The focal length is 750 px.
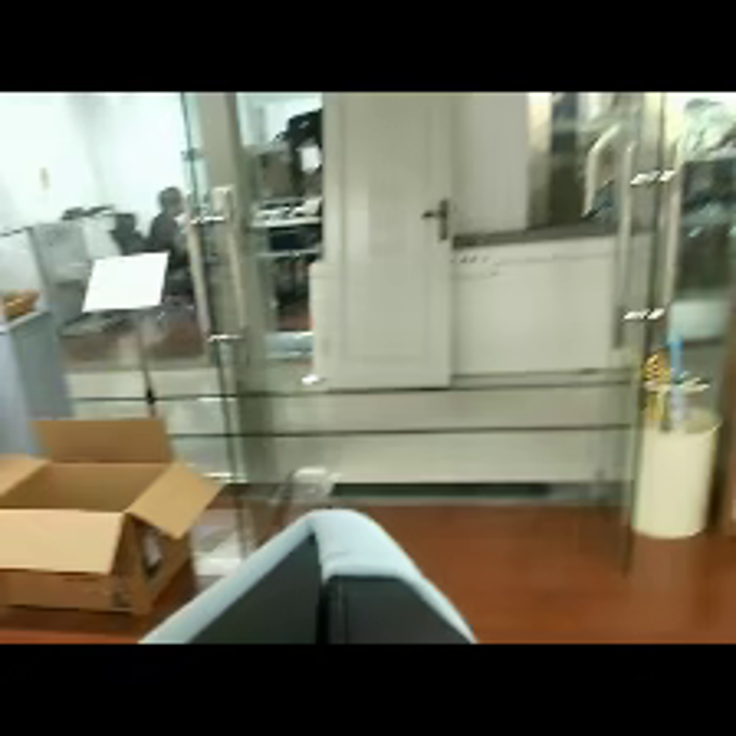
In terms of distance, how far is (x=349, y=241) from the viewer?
2.373 m

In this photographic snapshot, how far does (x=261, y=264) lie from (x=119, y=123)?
615 millimetres

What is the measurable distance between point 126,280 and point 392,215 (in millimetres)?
860

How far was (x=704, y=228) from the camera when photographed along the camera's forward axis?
82.72 inches

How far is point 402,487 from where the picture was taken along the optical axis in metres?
2.861

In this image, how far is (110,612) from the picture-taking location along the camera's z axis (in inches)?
99.25

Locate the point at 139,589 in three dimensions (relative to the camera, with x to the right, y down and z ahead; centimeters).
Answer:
(-60.2, 60.5, 252.6)

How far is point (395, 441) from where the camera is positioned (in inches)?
109.93

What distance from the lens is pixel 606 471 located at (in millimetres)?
2606

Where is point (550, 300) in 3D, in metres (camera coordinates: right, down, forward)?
(0.708, -0.334, 2.309)

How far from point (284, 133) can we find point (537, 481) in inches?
57.82

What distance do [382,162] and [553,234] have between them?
548 mm

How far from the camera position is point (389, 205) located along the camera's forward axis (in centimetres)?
229.3

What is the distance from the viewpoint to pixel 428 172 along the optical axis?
2.224 meters

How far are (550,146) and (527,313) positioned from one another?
0.497 metres

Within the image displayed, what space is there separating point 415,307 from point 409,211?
0.998ft

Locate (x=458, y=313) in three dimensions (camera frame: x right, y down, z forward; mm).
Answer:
(443, -305, 2397)

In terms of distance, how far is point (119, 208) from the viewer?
247.9 cm
